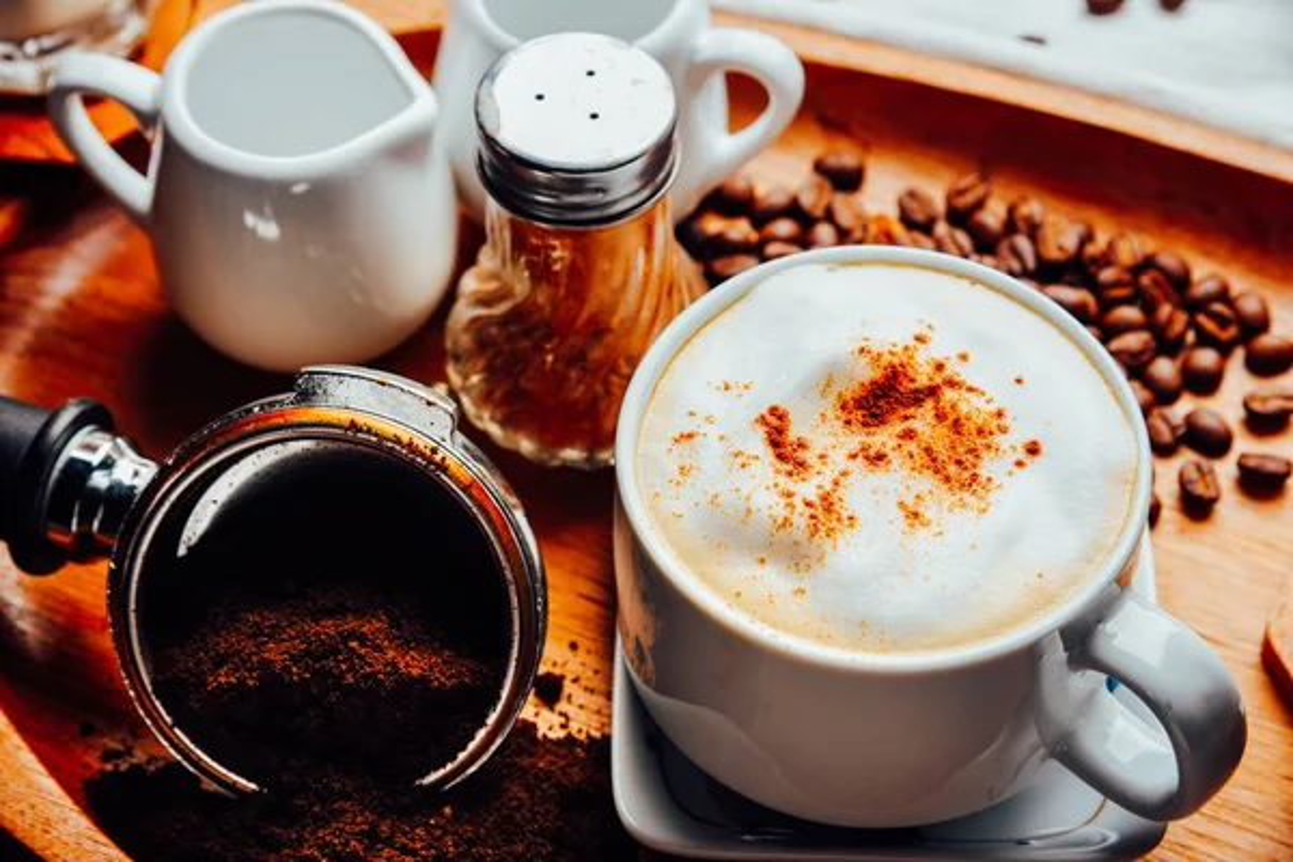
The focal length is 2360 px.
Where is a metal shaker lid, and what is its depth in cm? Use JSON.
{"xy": [576, 130], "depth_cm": 43.8}
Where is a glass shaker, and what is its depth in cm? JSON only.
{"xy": [567, 244], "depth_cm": 45.8}
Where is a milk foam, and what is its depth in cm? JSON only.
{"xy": [878, 498], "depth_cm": 39.4}
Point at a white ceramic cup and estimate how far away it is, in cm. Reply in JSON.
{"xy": [921, 699], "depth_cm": 37.9}
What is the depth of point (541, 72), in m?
0.447
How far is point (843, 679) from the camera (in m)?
0.377
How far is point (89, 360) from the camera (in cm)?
50.5
